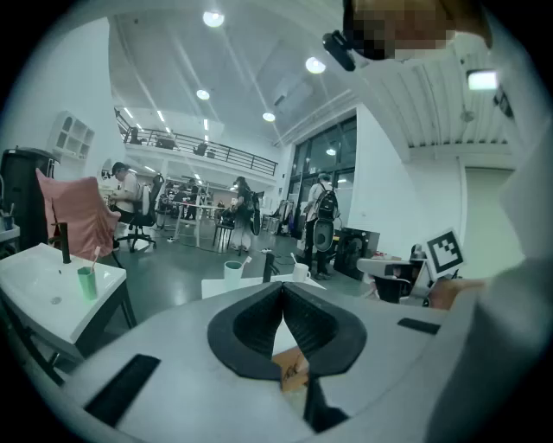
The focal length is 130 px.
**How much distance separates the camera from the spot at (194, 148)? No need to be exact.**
487 centimeters

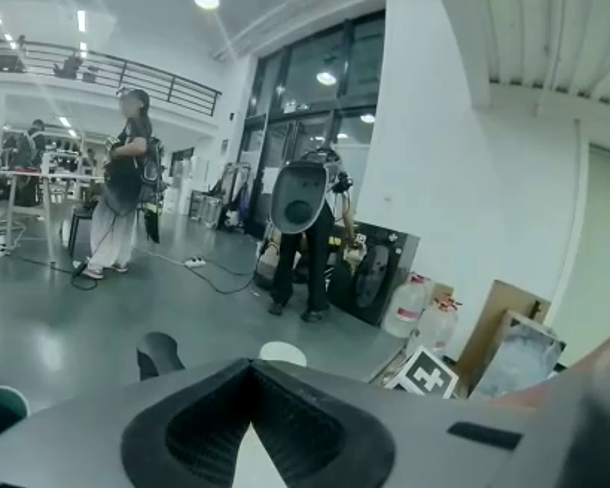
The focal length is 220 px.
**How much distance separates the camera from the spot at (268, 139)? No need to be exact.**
434 centimeters

